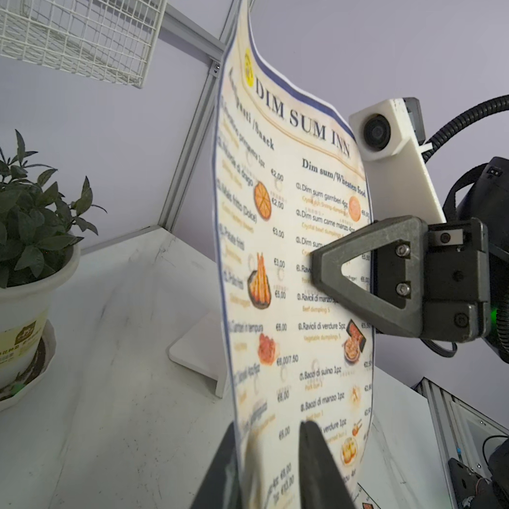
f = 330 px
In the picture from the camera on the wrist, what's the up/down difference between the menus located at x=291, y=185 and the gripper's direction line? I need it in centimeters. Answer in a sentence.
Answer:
Offset is 5 cm up.
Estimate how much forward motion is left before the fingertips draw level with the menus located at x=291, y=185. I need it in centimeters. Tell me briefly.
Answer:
Approx. 9 cm.
